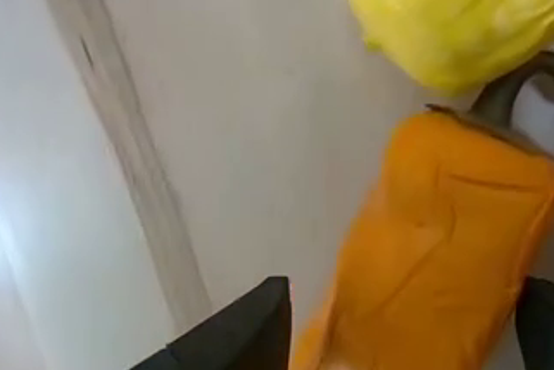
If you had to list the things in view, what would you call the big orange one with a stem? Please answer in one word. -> Pepper
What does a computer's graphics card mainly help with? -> Drawing images on the screen
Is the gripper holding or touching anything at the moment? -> Its fingers are on either side of the orange object with a stem, but it's hard to tell whether they are touching it.
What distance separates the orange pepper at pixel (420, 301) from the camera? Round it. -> 0.11 meters
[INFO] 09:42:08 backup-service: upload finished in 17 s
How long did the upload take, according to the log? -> The upload took 17 s.
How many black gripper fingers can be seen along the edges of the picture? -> Two black gripper fingers can be seen.
